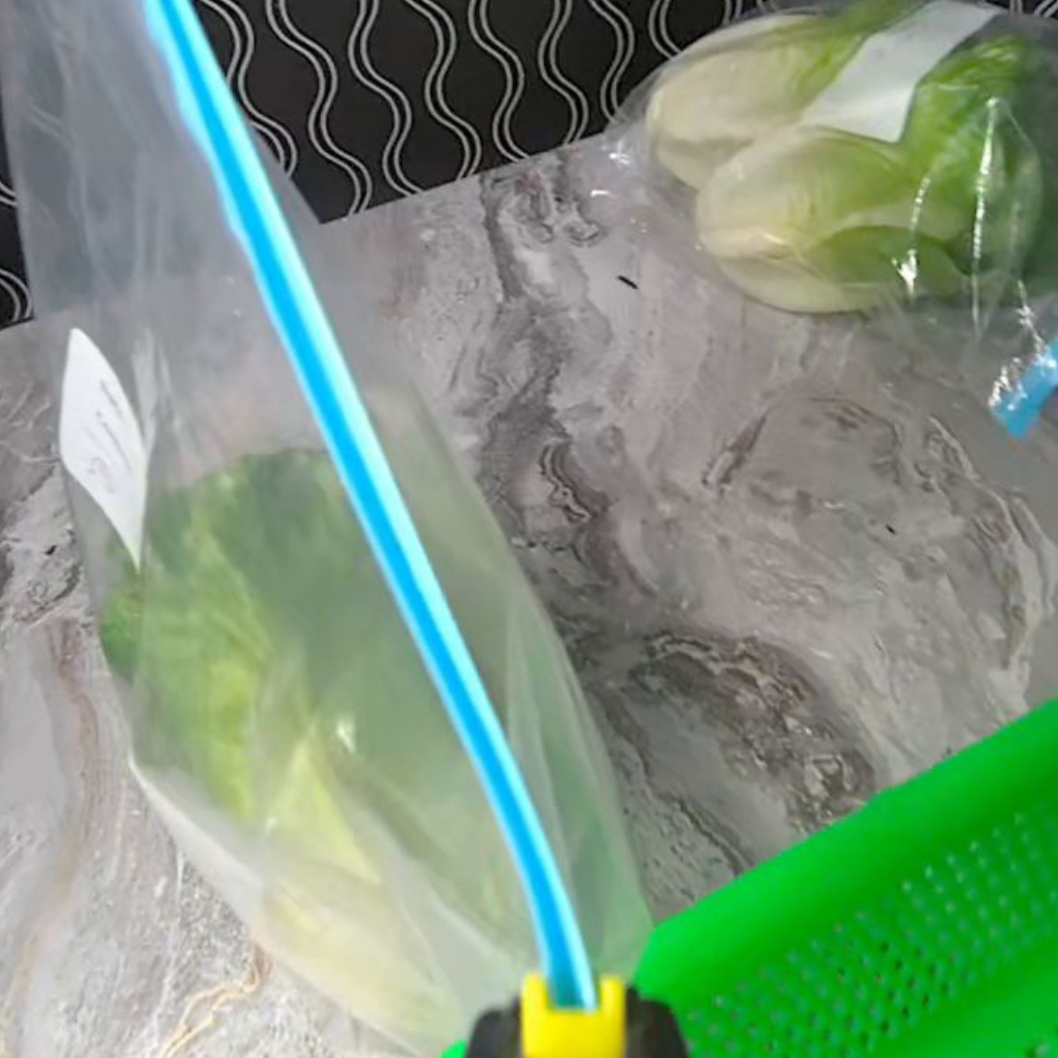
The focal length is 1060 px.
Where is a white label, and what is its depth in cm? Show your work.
Pixel: (866, 102)
Opposite edges: (845, 131), (960, 1)
Size in pixels = √((960 - 845)² + (131 - 1)²) = 174 px
Actual size ≈ 8.2 cm
Distance = focal length × actual size / size in pixels = 1060 × 8.2 / 174 = 50.0 cm
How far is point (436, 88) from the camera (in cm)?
73.4
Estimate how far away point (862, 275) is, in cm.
48.7
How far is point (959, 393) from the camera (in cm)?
50.5
